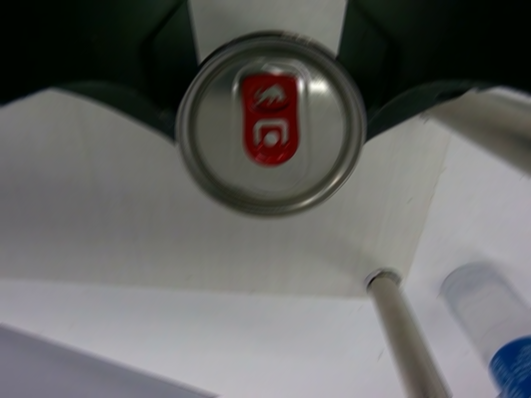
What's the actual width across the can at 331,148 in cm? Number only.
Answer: 4.9
